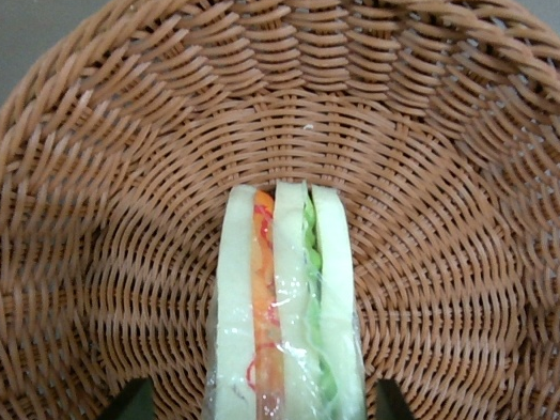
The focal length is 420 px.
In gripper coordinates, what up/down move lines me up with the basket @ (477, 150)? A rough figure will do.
Up: 9 cm.
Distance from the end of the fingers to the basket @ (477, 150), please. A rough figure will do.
About 13 cm.
